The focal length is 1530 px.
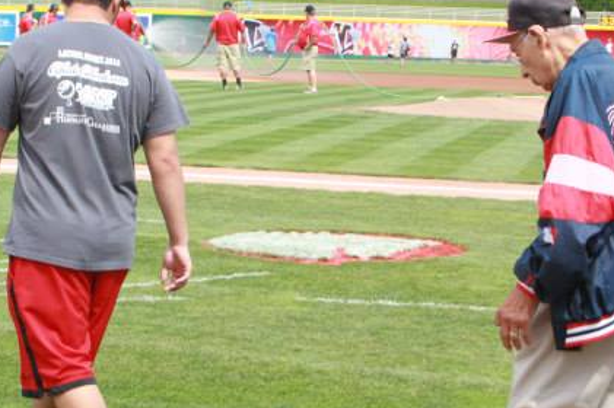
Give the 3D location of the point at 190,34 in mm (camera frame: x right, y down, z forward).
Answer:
(-4645, -6757, 61006)

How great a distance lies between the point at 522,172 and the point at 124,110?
1425 cm

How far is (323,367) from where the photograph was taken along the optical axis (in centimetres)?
786

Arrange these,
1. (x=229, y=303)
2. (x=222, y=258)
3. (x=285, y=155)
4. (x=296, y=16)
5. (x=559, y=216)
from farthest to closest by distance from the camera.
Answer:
(x=296, y=16) > (x=285, y=155) > (x=222, y=258) > (x=229, y=303) > (x=559, y=216)

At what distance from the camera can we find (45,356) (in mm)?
5284

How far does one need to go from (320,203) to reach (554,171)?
35.1 ft

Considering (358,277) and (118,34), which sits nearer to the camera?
(118,34)

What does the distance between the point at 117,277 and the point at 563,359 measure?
162 cm

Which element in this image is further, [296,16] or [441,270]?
[296,16]

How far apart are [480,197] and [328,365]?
28.3ft

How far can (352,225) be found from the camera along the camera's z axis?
13.7 metres

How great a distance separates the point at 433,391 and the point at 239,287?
294cm

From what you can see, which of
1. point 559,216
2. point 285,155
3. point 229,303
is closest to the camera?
point 559,216

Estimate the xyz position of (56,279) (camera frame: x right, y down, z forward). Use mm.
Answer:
(-864, 258, 5248)

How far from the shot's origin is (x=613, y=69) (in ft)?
15.6

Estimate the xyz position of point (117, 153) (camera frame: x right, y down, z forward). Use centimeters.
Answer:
(-66, -18, 533)

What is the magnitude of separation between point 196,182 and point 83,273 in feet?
38.0

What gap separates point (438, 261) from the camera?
11603 mm

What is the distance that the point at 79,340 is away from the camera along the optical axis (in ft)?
17.5

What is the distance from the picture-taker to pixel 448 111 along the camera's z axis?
30216 millimetres

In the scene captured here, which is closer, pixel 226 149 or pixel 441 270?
pixel 441 270

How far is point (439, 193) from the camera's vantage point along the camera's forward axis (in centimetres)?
1671

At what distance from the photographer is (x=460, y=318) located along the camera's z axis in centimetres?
938
